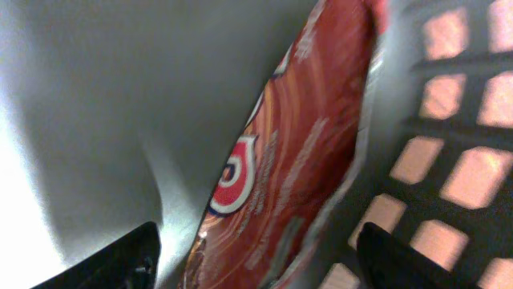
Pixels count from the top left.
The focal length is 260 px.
Tell me the gap between the fingertips and the red pouch at column 296, row 152. Reply in plain English.
=> My estimate: 3.5 centimetres.
how far sideways is the glossy red plastic packet at column 280, row 177 from the tool tip
Reply in plain English.
=> I'd say 1.0 centimetres to the right.
wrist cam says up or down from the tool axis for the glossy red plastic packet at column 280, row 177? Reply in plain English.
=> Shift up.
Please estimate how far the glossy red plastic packet at column 280, row 177 lies ahead of the gripper tips along its pointing axis. Reply in plain English.
=> Around 1.5 centimetres forward.
